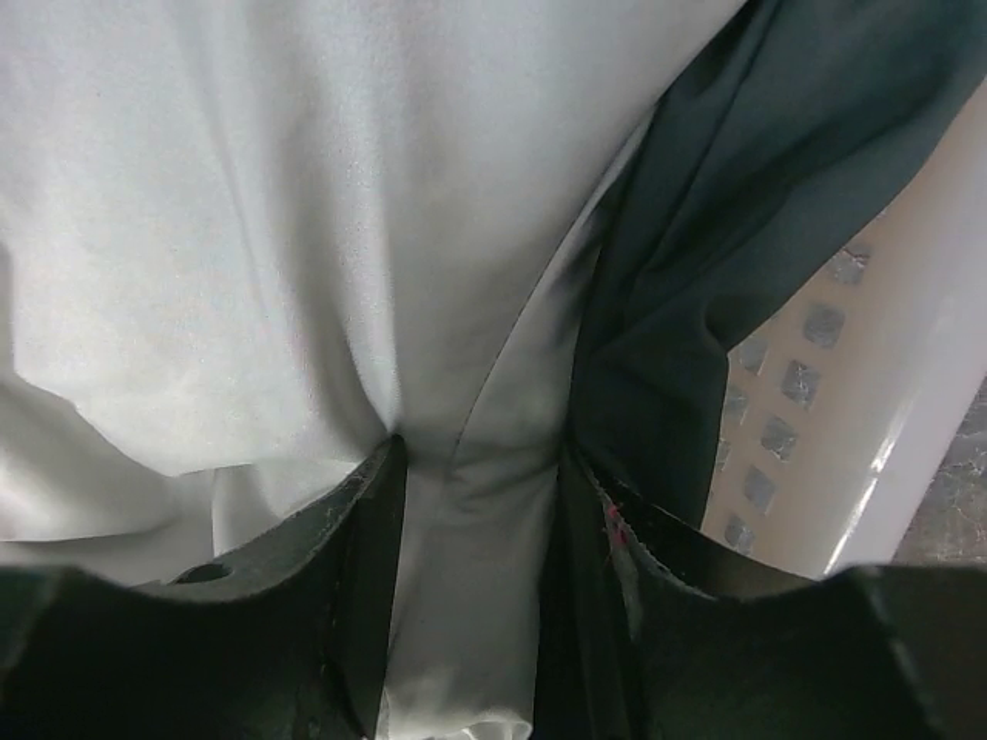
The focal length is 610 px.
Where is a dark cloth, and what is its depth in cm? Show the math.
Position in the image: (810, 111)
Edges: (644, 143), (826, 259)
Size in the image = sqrt((826 - 644)^2 + (259 - 143)^2) = 216 px
Real size: about 4.0 cm
Depth = focal length * real size / size in the image = 610 * 4.0 / 216 = 11.3 cm
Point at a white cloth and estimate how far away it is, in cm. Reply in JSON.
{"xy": [296, 222], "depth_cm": 11.0}
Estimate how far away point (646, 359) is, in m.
0.120
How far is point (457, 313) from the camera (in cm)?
12.1
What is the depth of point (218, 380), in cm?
12.5
